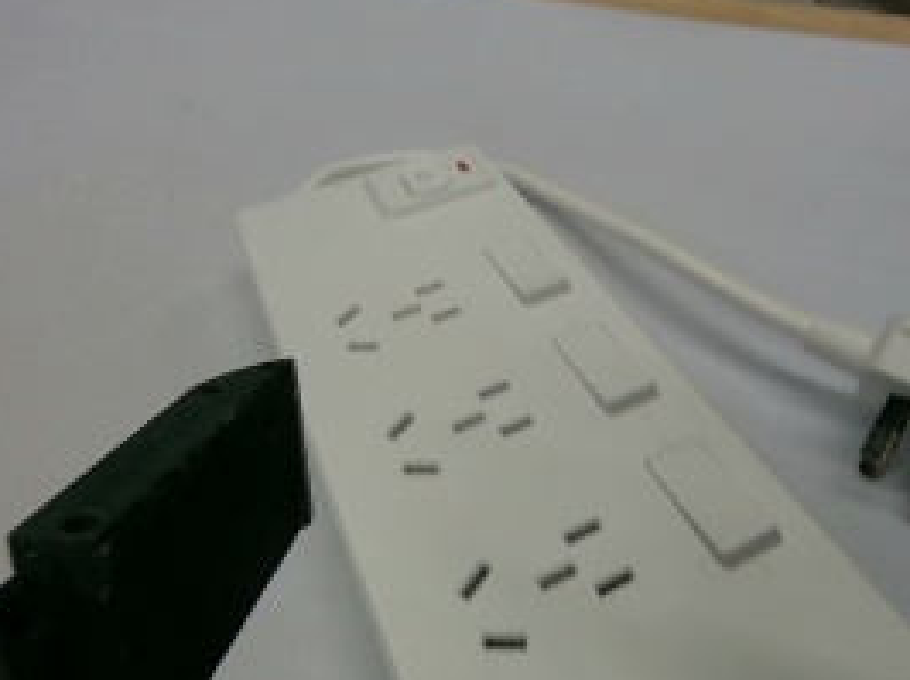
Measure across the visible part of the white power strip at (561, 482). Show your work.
Actual size ≈ 8.6 cm
Endpoints: (383, 643), (681, 376)
Apparent size = √((681 - 383)² + (643 - 376)²) = 400 px
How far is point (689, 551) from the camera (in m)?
0.14
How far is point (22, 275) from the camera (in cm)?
25.6
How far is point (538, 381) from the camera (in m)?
0.18
